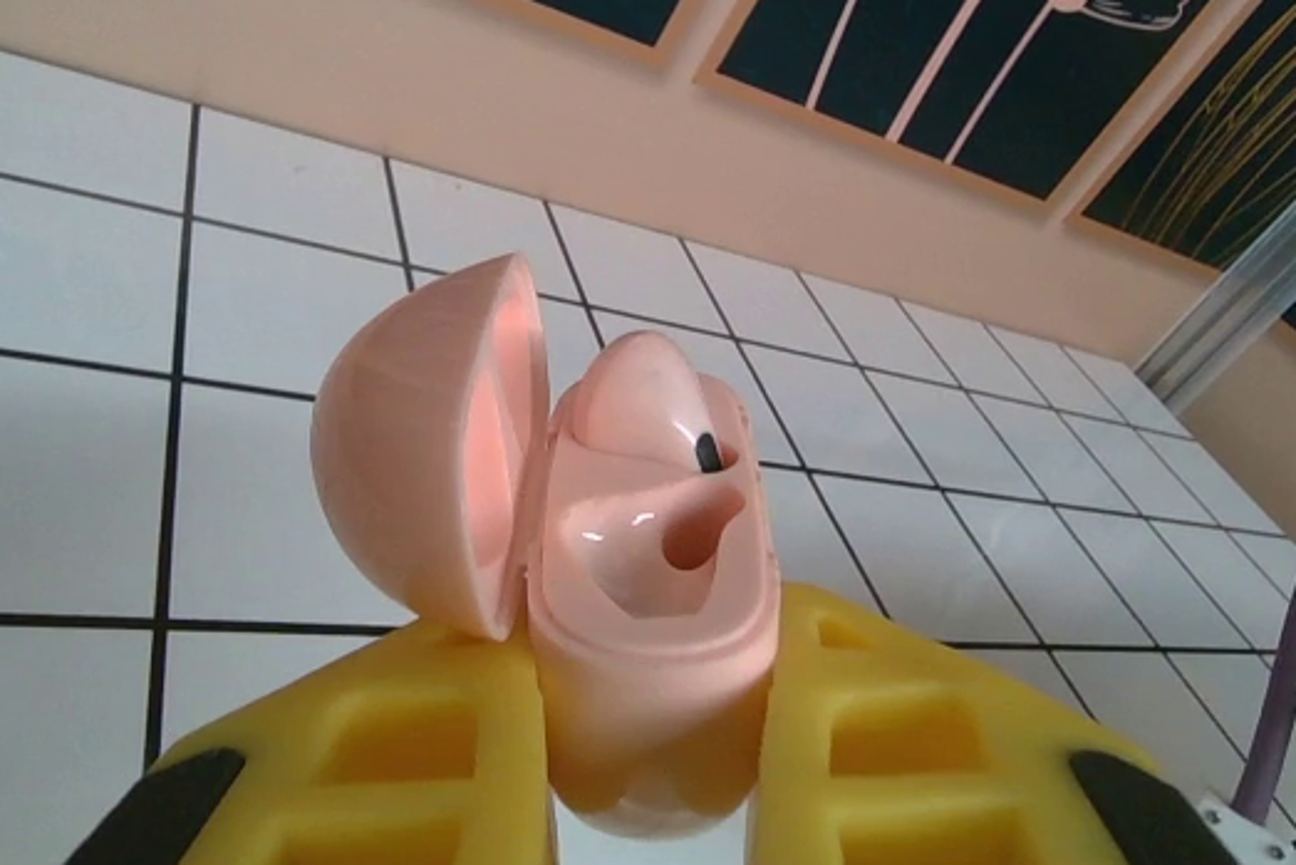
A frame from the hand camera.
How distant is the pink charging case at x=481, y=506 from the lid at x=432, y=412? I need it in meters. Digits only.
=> 0.008
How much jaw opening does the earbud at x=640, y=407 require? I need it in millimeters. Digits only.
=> 12
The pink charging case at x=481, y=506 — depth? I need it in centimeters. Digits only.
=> 7.3
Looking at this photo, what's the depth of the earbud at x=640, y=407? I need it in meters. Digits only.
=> 0.092
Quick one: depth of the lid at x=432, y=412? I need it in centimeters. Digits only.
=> 7.1
